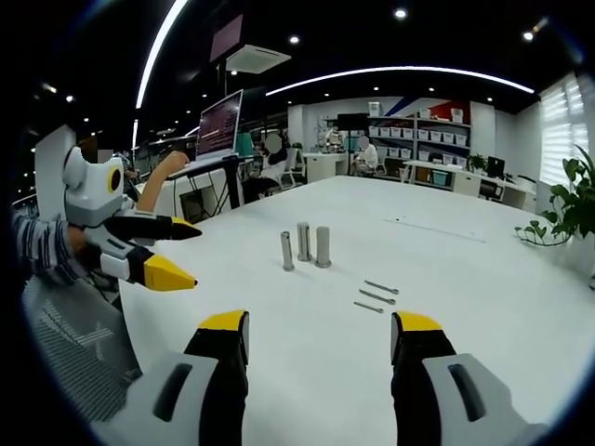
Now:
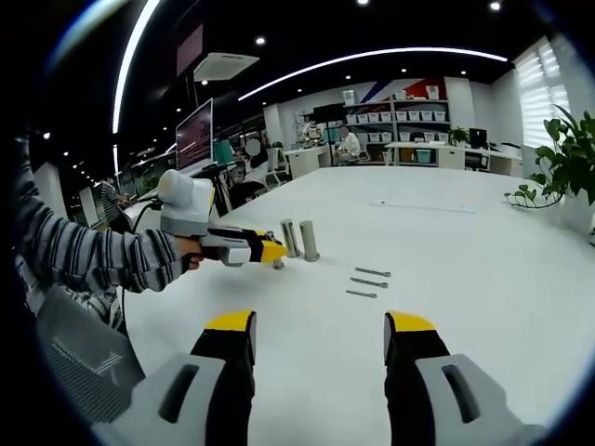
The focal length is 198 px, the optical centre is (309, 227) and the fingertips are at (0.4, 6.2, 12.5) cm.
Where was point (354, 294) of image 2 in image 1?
[361, 307]
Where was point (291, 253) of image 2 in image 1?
[303, 256]
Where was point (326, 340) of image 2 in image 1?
[330, 347]
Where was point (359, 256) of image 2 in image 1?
[369, 269]
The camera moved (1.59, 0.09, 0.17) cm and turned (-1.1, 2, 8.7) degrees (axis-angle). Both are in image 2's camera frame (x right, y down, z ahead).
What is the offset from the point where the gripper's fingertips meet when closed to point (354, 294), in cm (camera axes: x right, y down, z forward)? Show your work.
Same point in image 1: (361, 307)
Lens distortion: too large to triangulate
Estimated depth: about 23.2 cm
Right of the camera: about 5.6 cm
Down from the camera: about 8.4 cm
Offset = (right, down, depth) - fingertips = (5.6, 8.4, 23.2) - (0.4, 6.2, 12.5) = (5.2, 2.2, 10.7) cm
If I closed now, would that point be between the fingertips? no
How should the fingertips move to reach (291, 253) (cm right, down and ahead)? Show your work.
Same point in image 1: (303, 256)
Lens distortion: small
Corrected for the turn = (303, 256) rotated by (1.1, -2, -8.7) degrees = (300, 253)
Shift in x = 300 - 291 = 9 px, too small to triangulate
Estimated depth: about 33.2 cm
Right of the camera = (x - centre x) * depth / focal length = (291 - 309) * 33.2 / 198 = -3.0 cm
Down from the camera = (y - centre y) * depth / focal length = (253 - 227) * 33.2 / 198 = 4.4 cm
Offset = (right, down, depth) - fingertips = (-3.0, 4.4, 33.2) - (0.4, 6.2, 12.5) = (-3.4, -1.8, 20.7) cm
If I closed now, would that point be between the fingertips? no
